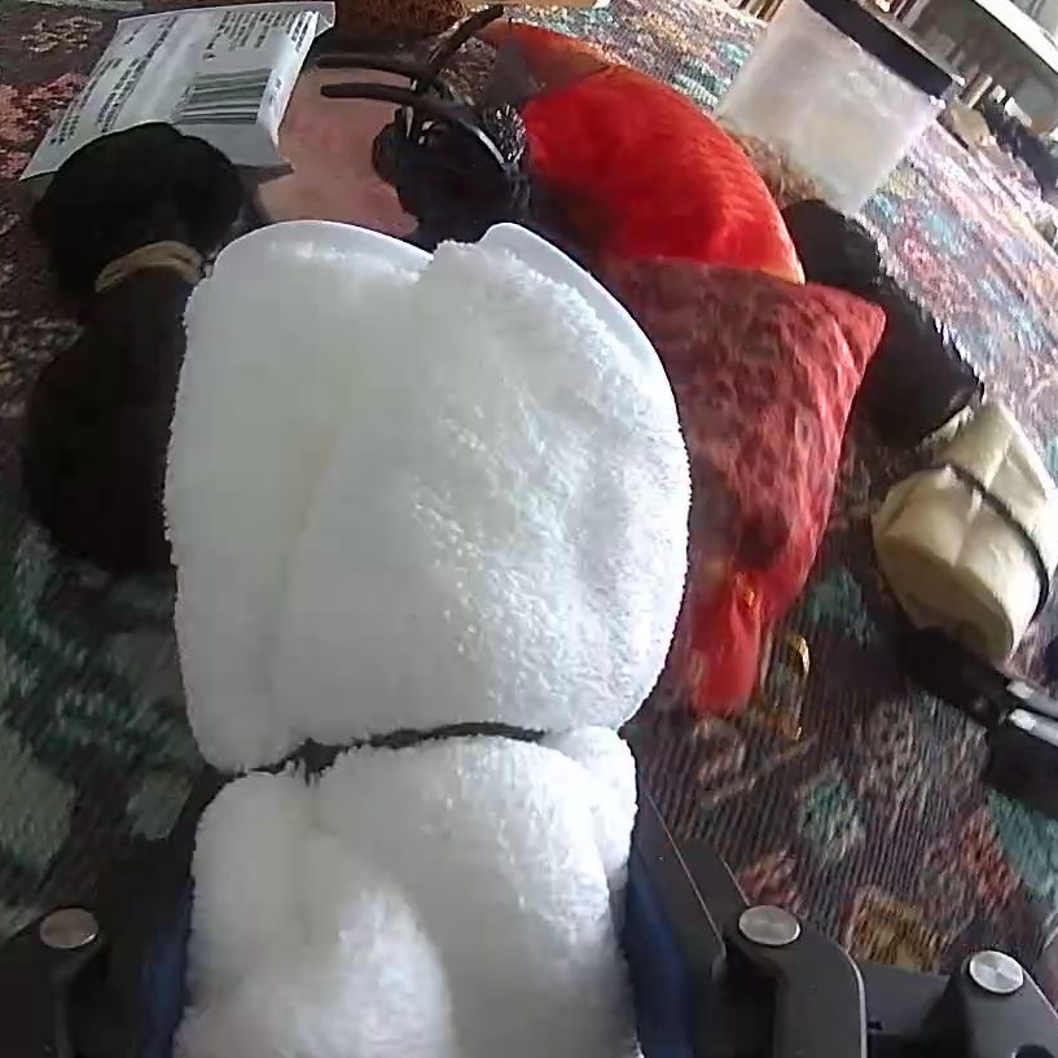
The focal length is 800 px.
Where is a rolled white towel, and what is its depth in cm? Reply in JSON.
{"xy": [424, 522], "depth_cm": 9.1}
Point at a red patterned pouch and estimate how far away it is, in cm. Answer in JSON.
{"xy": [760, 405], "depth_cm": 17.0}
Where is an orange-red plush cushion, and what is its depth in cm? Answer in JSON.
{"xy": [644, 166], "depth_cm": 22.9}
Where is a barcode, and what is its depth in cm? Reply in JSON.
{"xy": [222, 97], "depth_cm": 20.1}
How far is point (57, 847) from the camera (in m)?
0.134
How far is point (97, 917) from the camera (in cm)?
8.0
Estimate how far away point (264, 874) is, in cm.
8.3
